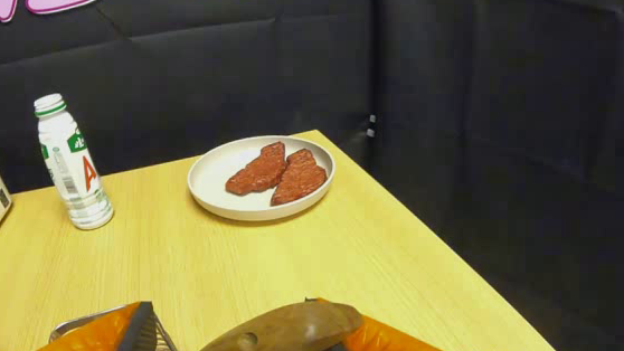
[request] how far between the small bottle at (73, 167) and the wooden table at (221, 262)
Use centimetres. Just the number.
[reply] 23.1
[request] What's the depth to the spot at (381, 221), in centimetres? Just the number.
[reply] 42.4
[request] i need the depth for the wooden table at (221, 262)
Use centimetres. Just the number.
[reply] 37.3
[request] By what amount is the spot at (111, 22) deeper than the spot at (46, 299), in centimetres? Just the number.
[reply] 24.4
